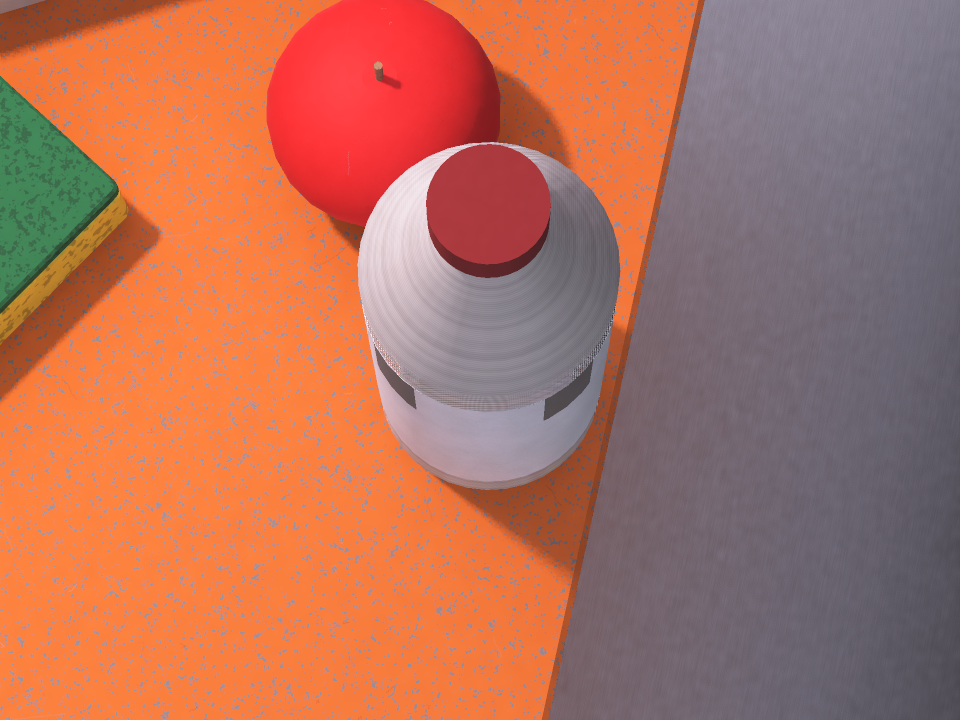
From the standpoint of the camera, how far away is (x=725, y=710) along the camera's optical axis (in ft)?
5.71

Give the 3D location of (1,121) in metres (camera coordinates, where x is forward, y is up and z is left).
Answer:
(0.836, 0.073, 0.147)

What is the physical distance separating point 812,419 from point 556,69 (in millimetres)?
941

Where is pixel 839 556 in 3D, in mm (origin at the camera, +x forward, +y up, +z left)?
(1762, -127, -233)

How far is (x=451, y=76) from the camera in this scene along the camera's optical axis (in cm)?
80.6

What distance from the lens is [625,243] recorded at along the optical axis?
2.815 feet

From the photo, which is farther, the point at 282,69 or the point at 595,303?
the point at 282,69

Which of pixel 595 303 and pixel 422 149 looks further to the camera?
pixel 422 149

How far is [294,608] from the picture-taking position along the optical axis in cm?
83.3

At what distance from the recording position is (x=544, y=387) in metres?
0.71

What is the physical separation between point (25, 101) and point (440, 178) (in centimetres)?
22.8

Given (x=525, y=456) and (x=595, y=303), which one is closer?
(x=595, y=303)

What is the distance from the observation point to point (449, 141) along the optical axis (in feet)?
2.65

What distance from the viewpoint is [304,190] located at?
32.39 inches

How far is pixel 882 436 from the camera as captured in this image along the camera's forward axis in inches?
70.06

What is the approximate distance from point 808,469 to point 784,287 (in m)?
0.12

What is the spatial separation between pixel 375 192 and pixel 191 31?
0.10 metres
